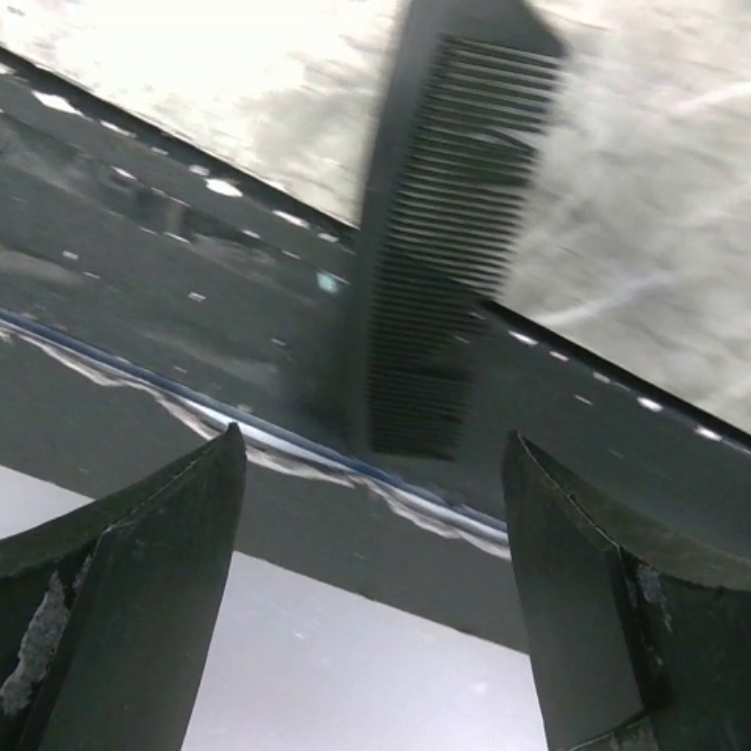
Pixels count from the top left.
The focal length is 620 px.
In the pointing direction, the distance still to close between the jaws and the black comb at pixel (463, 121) is 1.6 inches.
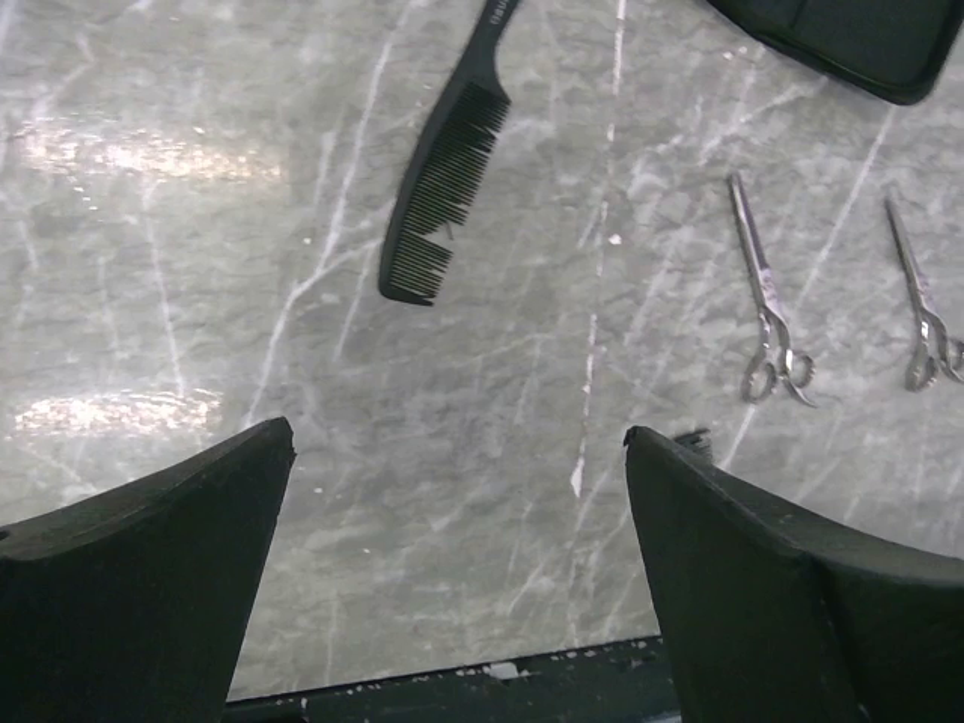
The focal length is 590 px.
In the pointing direction, the distance still to close between the jaws and the slim black comb at pixel (457, 142) is 7.4 inches.
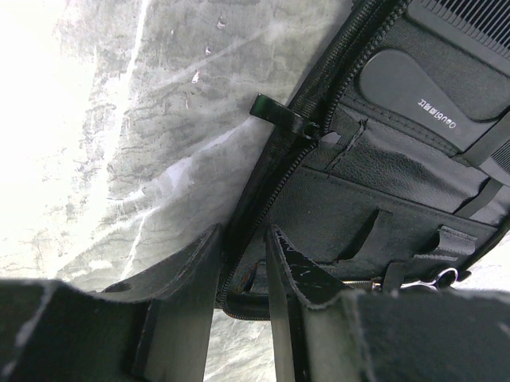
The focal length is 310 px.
In the pointing direction, the distance still to close between the jaws and the black pouch is 1.1 inches.
